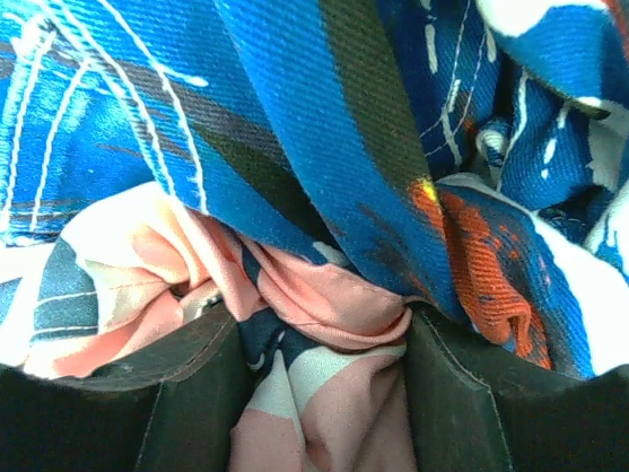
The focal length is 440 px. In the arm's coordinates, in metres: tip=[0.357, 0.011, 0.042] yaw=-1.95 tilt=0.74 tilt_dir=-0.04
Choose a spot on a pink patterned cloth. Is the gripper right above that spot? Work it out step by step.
Pink patterned cloth: pixel (338, 410)
Spot straight below the gripper: (331, 293)
Offset right in the image: about 0.017 m
Offset up in the image: about -0.014 m
Image right, in the arm's axes = (cos(yaw), sin(yaw)) = (cos(-1.95), sin(-1.95)) = (-0.370, -0.929)
Image up, in the arm's axes = (-sin(yaw), cos(yaw)) = (0.929, -0.370)
Move = offset right * image right + offset up * image up = 0.017 * (-0.370, -0.929) + (-0.014) * (0.929, -0.370) = (-0.019, -0.011) m
Target = tip + move = (0.357, 0.011) + (-0.019, -0.011) = (0.338, 0.000) m
Length of the move = sqrt((-0.019)^2 + (-0.011)^2) = 0.022 m
Lined up (within 0.02 m)? 0.022 >= 0.02, so no
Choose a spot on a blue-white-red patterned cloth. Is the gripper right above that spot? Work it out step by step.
Blue-white-red patterned cloth: pixel (315, 115)
Spot straight below the gripper: (331, 293)
Offset right in the image: about 0.022 m (measured parallel to the ground, though from here the point appears left of the landing spot)
Offset up in the image: about 0.051 m
Image right, in the arm's axes = (cos(yaw), sin(yaw)) = (cos(-1.95), sin(-1.95)) = (-0.370, -0.929)
Image up, in the arm's axes = (-sin(yaw), cos(yaw)) = (0.929, -0.370)
Move = offset right * image right + offset up * image up = 0.022 * (-0.370, -0.929) + 0.051 * (0.929, -0.370) = (0.039, -0.039) m
Target = tip + move = (0.357, 0.011) + (0.039, -0.039) = (0.396, -0.028) m
Length of the move = sqrt(0.039^2 + (-0.039)^2) = 0.055 m
Lined up (within 0.02 m)? 0.055 >= 0.02, so no
